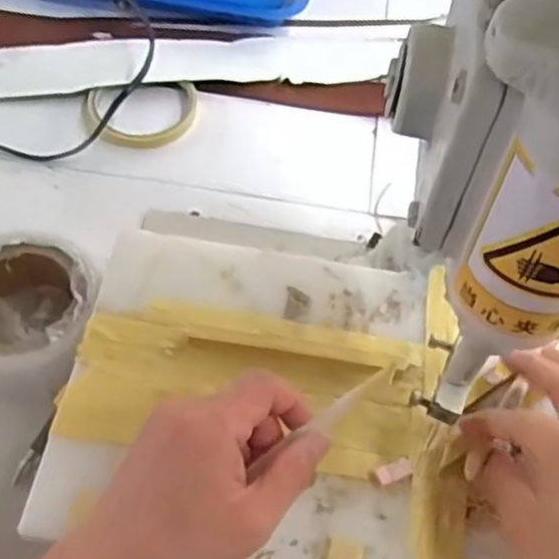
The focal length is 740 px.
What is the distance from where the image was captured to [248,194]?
1.922 ft

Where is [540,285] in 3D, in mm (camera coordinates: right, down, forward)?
(93, 2, 259)

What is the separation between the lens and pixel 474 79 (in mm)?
224

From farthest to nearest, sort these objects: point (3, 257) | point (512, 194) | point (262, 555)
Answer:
point (3, 257) → point (262, 555) → point (512, 194)

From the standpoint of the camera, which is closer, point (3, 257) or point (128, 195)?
point (3, 257)

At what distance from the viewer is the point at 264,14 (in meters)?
0.655

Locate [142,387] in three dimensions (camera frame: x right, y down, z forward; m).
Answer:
(-0.079, 0.063, 0.429)

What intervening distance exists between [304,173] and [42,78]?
0.754ft

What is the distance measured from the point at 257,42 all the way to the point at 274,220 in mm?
172

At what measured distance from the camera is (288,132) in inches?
24.25

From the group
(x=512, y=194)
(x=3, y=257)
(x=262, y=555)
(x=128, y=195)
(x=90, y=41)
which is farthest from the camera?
(x=90, y=41)

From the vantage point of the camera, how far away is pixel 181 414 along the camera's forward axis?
347 millimetres

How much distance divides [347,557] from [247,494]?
7.9 cm

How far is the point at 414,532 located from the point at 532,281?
0.622 ft

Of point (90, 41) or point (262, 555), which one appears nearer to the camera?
point (262, 555)

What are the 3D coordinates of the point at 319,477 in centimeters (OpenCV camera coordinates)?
(2.3, 11.0, 40.5)

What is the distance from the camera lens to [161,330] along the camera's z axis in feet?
1.468

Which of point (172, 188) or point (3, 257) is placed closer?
point (3, 257)

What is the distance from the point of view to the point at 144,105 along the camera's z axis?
0.605 metres

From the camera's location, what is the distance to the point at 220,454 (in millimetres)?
338

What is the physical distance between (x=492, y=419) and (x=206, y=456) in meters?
0.150

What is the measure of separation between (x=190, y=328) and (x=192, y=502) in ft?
0.453

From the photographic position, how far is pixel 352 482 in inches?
15.91
